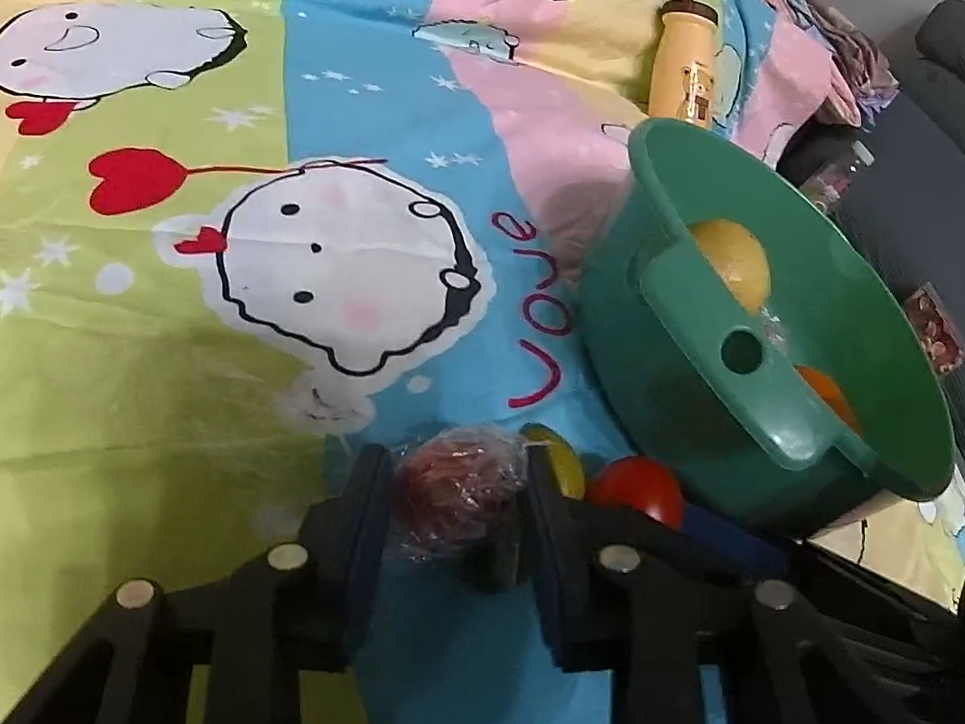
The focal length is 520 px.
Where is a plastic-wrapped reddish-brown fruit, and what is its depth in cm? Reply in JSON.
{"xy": [455, 493], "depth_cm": 11.6}
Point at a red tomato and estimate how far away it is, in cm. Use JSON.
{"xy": [637, 493], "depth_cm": 13.4}
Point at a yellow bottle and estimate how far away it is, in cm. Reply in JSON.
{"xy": [682, 60], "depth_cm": 42.8}
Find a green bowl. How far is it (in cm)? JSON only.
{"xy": [661, 319], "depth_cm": 12.5}
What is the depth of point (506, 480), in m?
0.12
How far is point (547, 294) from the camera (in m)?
0.21
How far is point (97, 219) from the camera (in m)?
0.14
